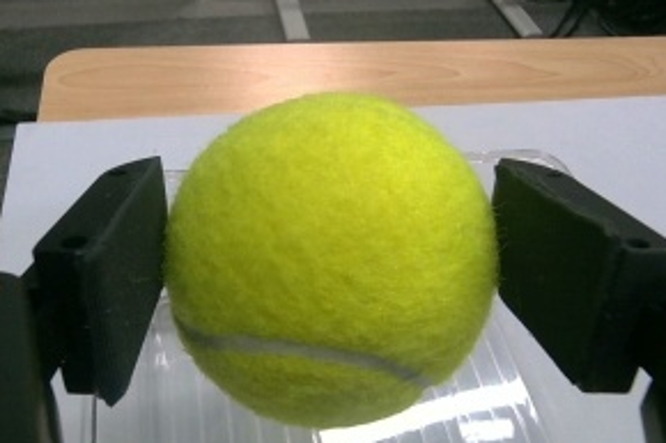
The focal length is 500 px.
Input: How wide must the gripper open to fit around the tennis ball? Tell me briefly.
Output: Width-wise, the tennis ball comes in at 5.5 centimeters.
